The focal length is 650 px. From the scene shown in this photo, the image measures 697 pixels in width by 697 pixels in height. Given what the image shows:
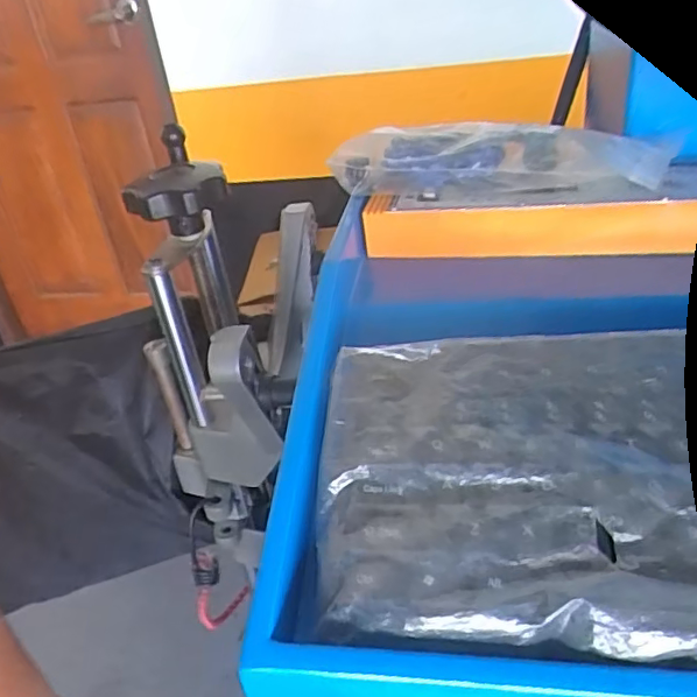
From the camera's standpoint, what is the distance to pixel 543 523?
0.240m

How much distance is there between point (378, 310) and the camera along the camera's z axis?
0.361 metres

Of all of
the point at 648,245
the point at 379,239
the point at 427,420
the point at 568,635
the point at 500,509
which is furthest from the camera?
the point at 379,239

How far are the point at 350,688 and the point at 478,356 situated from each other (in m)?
0.148

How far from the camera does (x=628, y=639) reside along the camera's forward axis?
20.6cm

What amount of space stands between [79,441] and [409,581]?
0.418 m

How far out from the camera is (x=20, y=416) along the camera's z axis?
53.5cm

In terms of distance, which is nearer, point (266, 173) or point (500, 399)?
point (500, 399)

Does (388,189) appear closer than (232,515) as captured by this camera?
Yes

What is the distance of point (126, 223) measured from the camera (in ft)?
6.273

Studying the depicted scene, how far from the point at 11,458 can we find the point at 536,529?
1.554 ft

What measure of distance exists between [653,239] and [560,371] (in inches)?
4.96

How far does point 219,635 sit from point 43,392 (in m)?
0.928

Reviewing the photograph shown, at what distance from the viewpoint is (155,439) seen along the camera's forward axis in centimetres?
58.6

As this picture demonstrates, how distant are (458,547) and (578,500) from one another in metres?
0.048

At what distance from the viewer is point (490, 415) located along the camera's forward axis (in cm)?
27.5

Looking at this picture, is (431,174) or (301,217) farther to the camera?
(301,217)

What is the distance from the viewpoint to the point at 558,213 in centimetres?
36.7

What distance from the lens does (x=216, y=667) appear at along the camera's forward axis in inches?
50.40

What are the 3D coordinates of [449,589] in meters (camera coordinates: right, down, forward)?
(0.035, 0.084, 0.228)

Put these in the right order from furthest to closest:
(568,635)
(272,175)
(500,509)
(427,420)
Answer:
1. (272,175)
2. (427,420)
3. (500,509)
4. (568,635)

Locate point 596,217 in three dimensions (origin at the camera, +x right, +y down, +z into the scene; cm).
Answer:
(13.7, -7.2, 36.1)

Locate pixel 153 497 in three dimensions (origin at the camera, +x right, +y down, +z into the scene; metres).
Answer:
(-0.184, 0.140, 0.615)
